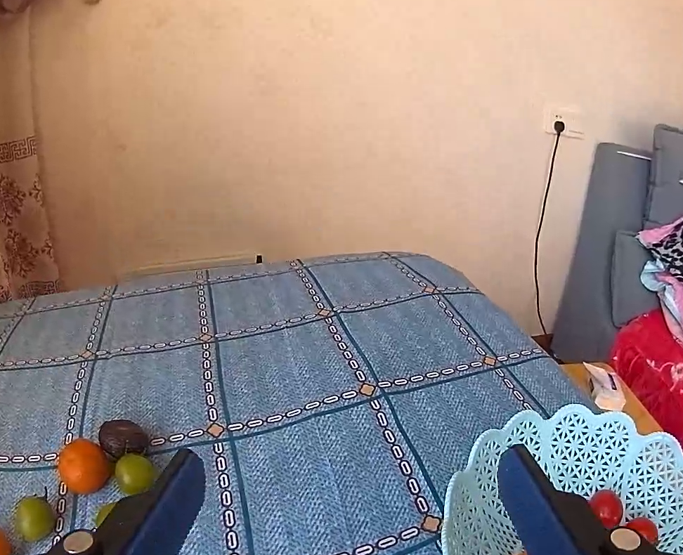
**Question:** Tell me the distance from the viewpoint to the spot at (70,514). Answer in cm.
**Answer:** approx. 22.3 cm

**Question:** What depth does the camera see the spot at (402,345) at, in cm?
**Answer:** approx. 39.9 cm

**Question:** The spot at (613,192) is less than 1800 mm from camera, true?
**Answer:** yes

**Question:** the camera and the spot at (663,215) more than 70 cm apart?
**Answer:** yes

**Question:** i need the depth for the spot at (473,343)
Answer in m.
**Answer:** approx. 0.411 m

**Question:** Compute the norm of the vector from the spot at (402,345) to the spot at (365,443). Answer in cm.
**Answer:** approx. 12.1 cm

